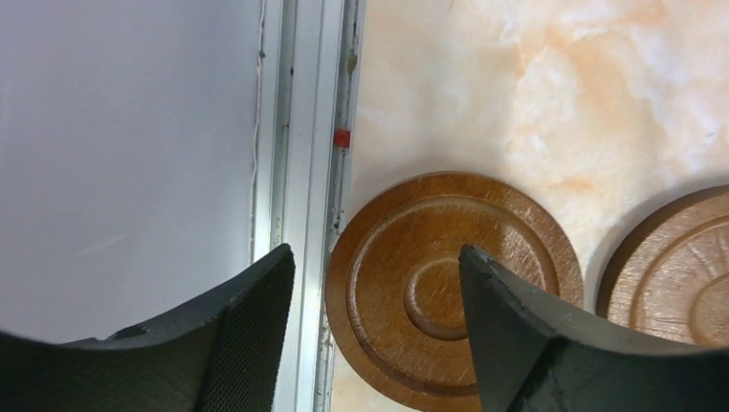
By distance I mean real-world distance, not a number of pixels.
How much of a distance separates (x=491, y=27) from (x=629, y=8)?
5.3 cm

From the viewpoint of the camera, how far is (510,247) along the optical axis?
0.17 m

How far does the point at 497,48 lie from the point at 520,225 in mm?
73

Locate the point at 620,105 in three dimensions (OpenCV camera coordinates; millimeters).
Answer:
(104, -41, 163)

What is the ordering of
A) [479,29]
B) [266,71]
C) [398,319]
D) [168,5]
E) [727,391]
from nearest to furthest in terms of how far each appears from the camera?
[727,391] < [168,5] < [479,29] < [398,319] < [266,71]

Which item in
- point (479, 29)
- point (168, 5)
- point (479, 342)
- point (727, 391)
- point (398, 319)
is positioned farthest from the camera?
point (398, 319)

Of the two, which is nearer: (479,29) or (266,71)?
(479,29)

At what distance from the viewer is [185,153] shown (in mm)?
166

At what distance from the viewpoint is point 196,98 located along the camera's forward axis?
0.17 m

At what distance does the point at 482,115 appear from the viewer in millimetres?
171

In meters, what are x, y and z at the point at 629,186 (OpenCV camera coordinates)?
(0.110, -0.008, 0.167)

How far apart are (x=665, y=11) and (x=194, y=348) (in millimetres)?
195

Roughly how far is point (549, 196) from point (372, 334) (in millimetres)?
98

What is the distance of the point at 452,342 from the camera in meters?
0.19

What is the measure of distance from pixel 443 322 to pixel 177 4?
0.17 m

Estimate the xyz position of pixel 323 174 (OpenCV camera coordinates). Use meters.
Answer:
(-0.020, -0.016, 0.204)

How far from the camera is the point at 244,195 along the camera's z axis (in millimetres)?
221

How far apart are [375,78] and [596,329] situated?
0.13m

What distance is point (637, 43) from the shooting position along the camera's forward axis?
6.22 inches

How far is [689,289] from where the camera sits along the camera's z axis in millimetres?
168

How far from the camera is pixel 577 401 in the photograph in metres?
0.06

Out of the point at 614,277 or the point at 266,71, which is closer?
the point at 614,277
